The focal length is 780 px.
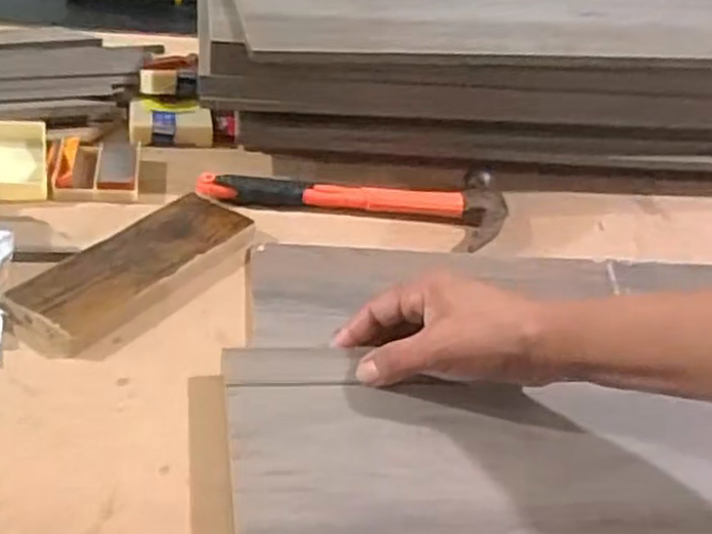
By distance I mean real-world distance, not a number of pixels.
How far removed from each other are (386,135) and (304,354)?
0.272 meters

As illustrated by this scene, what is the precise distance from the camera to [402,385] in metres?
0.450

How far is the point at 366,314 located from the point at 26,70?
400 mm

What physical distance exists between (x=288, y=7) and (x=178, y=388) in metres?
0.339

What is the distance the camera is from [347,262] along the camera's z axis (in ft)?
1.900

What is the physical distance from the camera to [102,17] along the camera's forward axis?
0.903 meters

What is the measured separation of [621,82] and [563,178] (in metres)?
0.100

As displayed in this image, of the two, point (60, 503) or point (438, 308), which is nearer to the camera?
point (60, 503)

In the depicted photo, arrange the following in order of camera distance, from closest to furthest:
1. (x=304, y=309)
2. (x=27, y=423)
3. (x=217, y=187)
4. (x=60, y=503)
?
(x=60, y=503), (x=27, y=423), (x=304, y=309), (x=217, y=187)

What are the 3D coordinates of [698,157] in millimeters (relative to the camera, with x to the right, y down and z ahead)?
(301, -96, 732)

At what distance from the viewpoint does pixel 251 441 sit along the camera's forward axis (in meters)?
0.400

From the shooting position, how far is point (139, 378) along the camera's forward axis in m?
0.454

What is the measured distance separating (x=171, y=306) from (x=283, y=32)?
0.227m

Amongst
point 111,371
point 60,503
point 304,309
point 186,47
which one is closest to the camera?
point 60,503

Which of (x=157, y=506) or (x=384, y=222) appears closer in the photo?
(x=157, y=506)

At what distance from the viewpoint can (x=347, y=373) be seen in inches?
17.82

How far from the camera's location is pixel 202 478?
40.5 cm

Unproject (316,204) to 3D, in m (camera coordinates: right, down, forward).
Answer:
(-0.033, -0.050, 0.631)

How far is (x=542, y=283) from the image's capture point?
0.596 meters

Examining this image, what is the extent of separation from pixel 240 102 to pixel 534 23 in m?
0.256

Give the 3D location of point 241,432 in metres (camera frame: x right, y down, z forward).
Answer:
(-0.061, 0.088, 0.404)

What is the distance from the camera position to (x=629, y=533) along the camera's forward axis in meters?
0.391

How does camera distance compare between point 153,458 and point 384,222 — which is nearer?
point 153,458
